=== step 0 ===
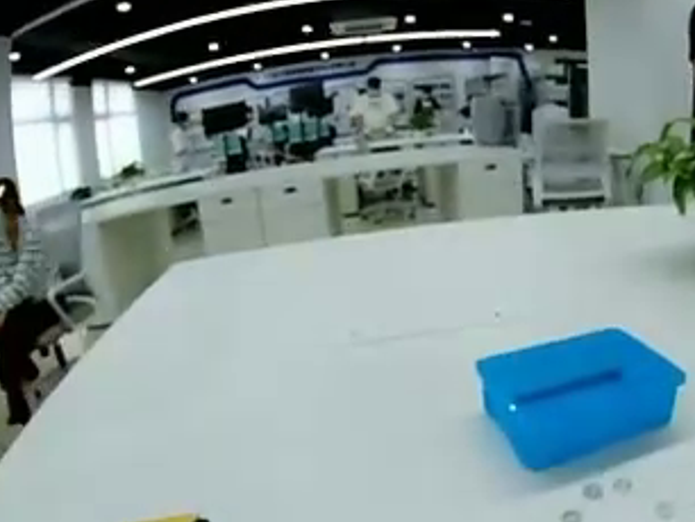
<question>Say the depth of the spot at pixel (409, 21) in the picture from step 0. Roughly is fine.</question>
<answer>5.3 m</answer>
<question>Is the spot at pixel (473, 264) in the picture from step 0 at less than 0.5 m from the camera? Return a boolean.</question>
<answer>False</answer>
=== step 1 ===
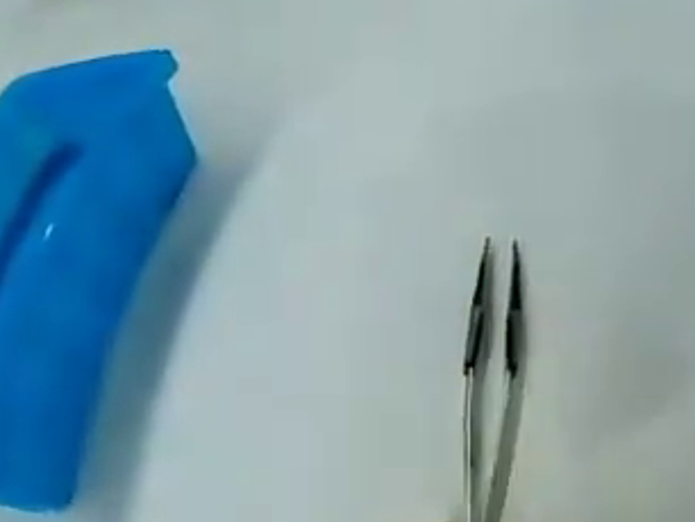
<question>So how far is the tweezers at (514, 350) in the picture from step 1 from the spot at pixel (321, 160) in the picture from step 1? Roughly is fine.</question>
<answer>0.1 m</answer>
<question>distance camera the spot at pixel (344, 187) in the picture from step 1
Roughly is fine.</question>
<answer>0.2 m</answer>
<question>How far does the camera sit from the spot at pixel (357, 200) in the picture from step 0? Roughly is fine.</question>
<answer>4.8 m</answer>
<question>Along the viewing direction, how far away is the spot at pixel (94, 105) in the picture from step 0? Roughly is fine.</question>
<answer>5.3 m</answer>
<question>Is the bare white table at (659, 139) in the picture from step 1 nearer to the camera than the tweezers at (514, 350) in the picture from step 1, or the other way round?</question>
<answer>The tweezers</answer>
